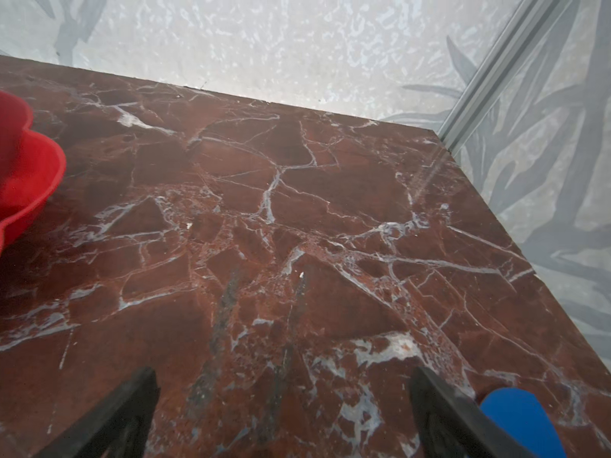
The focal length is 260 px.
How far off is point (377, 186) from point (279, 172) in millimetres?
116

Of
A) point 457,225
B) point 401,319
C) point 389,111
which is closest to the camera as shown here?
point 401,319

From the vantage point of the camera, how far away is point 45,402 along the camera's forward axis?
0.393ft

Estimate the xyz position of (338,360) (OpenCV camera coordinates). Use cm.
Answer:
(2.1, 8.3, 17.5)

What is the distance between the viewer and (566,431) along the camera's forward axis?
7.41 inches

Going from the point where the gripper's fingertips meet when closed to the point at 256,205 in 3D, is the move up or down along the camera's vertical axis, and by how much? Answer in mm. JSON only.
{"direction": "up", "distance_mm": 72}

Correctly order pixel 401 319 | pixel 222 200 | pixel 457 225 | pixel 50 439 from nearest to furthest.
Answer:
1. pixel 50 439
2. pixel 401 319
3. pixel 222 200
4. pixel 457 225

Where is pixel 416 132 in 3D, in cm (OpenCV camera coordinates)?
(17.3, -14.3, 42.9)

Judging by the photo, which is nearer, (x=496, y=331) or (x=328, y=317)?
(x=328, y=317)

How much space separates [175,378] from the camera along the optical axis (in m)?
0.143

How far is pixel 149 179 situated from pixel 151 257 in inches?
3.36

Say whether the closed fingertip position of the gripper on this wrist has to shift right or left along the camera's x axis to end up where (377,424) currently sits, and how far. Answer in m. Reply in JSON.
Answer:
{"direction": "right", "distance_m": 0.053}

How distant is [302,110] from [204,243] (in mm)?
265

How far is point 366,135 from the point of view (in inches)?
15.10

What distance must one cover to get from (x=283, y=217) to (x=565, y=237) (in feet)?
1.038

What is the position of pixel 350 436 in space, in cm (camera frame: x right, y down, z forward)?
(2.5, 11.1, 15.1)

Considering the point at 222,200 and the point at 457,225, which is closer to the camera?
the point at 222,200

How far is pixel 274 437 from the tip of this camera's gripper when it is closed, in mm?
73

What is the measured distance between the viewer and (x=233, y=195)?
0.245 m

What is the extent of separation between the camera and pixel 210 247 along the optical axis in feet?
0.665

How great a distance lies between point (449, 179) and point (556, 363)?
8.28 inches

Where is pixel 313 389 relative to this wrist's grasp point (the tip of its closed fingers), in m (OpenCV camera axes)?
(0.015, 0.042, 0.067)

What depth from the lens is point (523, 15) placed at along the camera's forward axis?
0.358 metres

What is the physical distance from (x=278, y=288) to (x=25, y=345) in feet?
0.503

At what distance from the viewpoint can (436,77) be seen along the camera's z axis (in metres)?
0.416

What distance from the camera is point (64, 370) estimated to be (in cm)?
13.0

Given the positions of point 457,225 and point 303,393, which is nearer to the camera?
point 303,393
